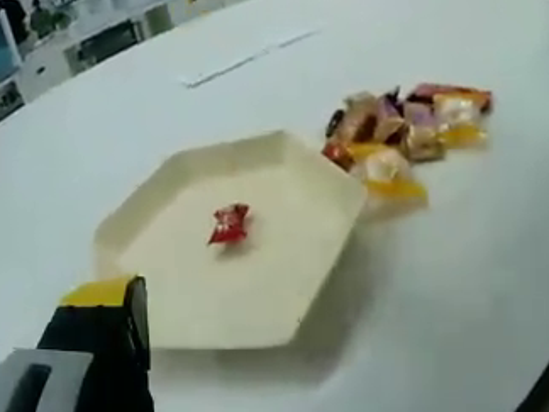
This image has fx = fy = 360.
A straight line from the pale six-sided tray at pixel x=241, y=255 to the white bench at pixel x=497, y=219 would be 185 millimeters long.
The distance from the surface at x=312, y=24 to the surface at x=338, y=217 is 570 millimeters.
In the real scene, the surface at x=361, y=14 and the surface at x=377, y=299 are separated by 658 millimeters, point to point.
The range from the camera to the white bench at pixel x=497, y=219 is 217 millimeters.
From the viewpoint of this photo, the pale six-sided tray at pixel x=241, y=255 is 261 millimeters away.
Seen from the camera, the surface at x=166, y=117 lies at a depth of 495 millimeters.
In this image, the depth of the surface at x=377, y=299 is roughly 209 millimeters.
